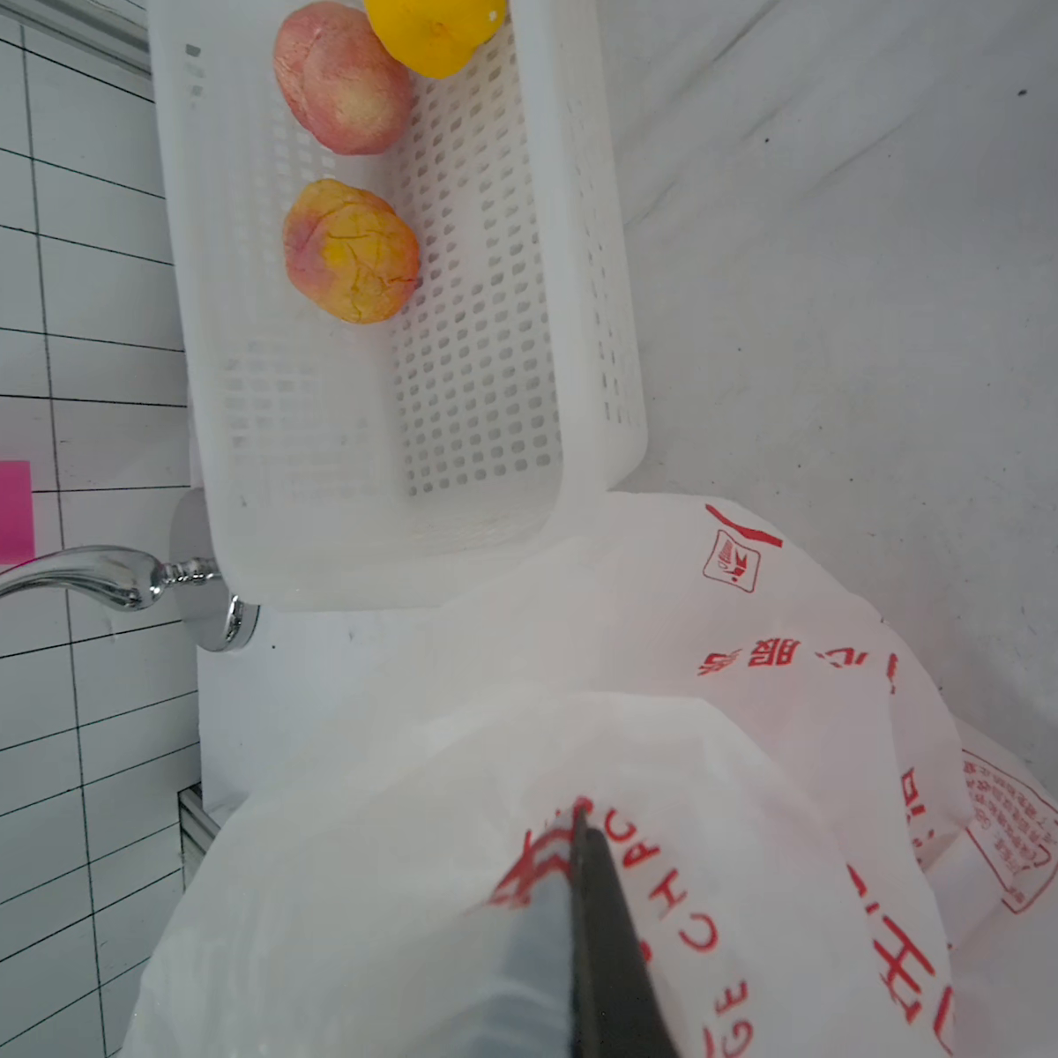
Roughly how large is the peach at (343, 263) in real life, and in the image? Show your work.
Real size ≈ 6.7 cm
Opposite edges: (316, 304), (385, 201)
Size in pixels = sqrt((385 - 316)^2 + (304 - 201)^2) = 124 px
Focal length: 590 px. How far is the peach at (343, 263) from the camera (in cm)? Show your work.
Depth = focal length * real size / size in pixels = 590 * 6.7 / 124 = 31.9 cm
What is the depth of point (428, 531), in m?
0.379
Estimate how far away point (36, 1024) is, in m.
0.609
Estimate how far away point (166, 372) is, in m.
0.633
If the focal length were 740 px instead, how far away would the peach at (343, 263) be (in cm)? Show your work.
Depth = focal length * real size / size in pixels = 740 * 6.7 / 124 = 40.0 cm
